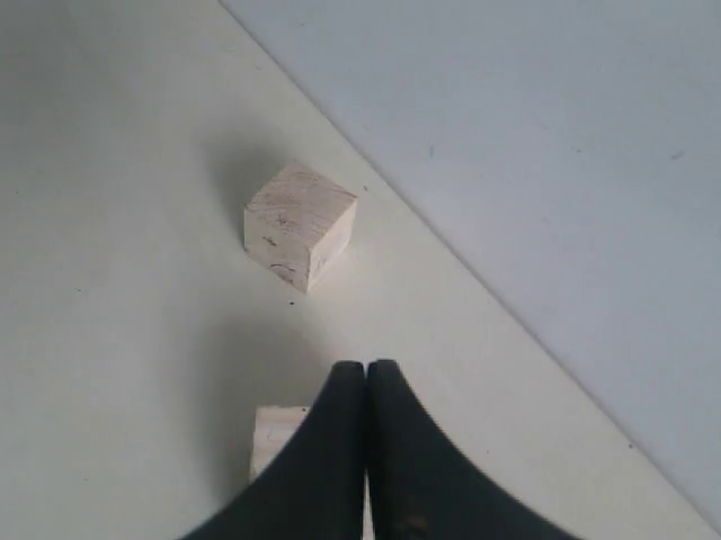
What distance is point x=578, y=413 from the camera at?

0.254 m

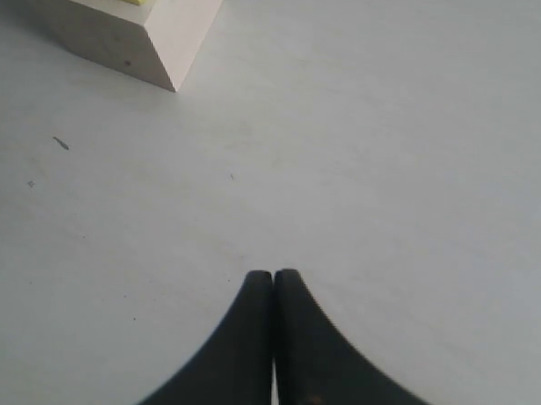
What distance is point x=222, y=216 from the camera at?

0.289 m

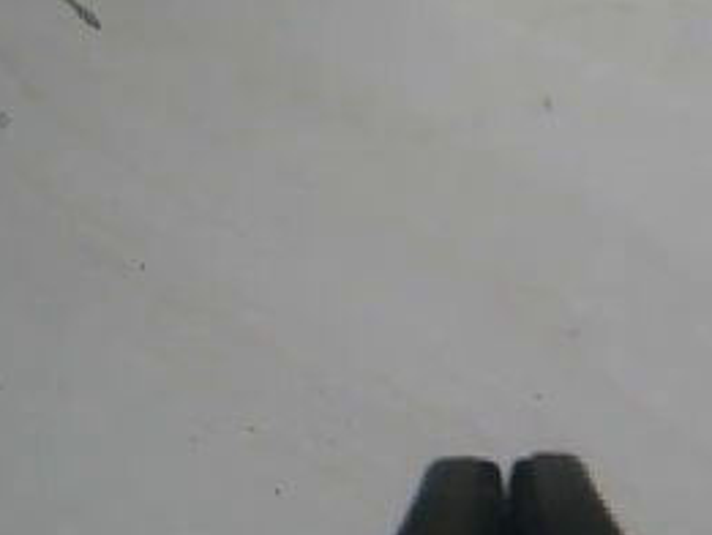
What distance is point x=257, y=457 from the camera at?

0.305 m

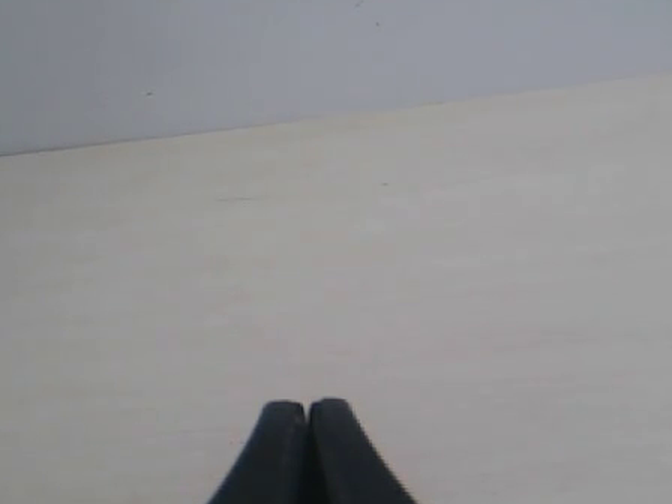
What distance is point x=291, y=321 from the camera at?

0.433 m

